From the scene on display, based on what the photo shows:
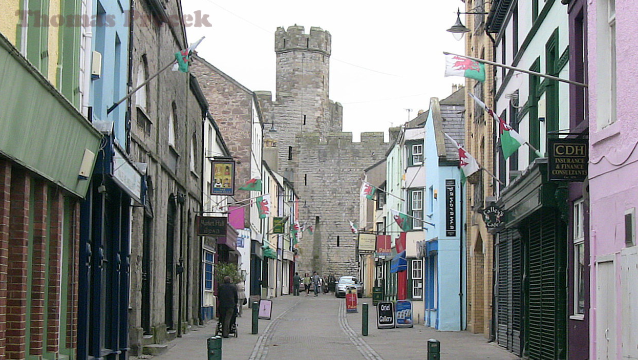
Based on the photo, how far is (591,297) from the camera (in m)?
13.4

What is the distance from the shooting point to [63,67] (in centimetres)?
1270

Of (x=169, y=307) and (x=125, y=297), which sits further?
(x=169, y=307)

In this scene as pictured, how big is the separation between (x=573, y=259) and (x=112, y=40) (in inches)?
328

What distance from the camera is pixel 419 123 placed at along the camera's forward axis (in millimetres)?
41505

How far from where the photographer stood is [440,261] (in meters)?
31.7

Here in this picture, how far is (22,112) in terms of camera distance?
9781mm

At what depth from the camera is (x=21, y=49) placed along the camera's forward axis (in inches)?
402

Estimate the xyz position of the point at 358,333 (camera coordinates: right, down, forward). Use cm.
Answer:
(115, 443, 2775)

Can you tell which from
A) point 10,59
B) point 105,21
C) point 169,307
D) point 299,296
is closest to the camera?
point 10,59

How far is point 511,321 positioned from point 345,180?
175ft

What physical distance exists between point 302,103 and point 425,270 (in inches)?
1704

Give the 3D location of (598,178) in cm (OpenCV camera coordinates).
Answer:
(373, -1, 1283)

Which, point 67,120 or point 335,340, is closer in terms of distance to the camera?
point 67,120

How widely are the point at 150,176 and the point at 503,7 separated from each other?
9.58 meters

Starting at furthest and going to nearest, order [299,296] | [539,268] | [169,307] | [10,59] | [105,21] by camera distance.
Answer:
[299,296], [169,307], [539,268], [105,21], [10,59]

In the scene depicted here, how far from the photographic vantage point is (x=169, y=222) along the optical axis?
77.5 feet

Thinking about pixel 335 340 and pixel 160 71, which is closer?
pixel 160 71

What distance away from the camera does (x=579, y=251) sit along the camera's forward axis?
15136 millimetres

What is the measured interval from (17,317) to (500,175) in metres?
16.0

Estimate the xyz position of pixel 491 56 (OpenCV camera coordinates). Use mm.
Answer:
(4671, -3336, 25973)

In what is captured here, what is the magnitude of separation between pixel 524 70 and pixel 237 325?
18.0 m

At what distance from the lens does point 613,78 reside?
12.7 m
